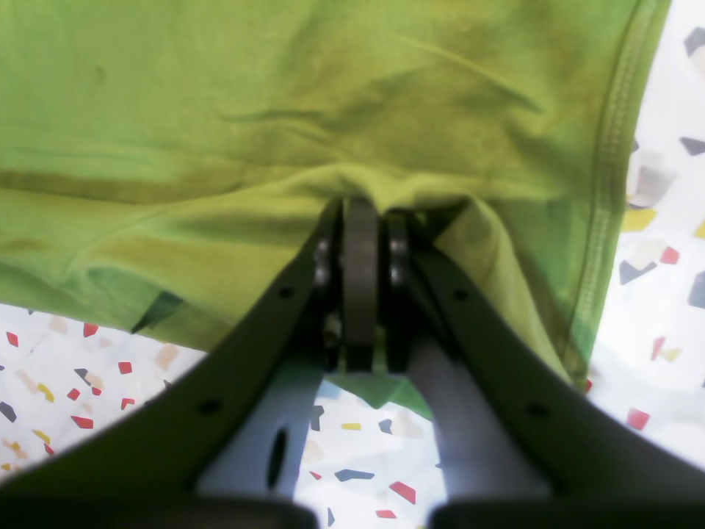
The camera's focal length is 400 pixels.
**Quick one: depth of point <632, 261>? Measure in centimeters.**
13.1 centimeters

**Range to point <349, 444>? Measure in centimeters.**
18.7 centimeters

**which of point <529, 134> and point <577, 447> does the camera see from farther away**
point <529, 134>

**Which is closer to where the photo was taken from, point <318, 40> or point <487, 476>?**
point <487, 476>

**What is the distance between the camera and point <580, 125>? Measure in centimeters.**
12.1 centimeters

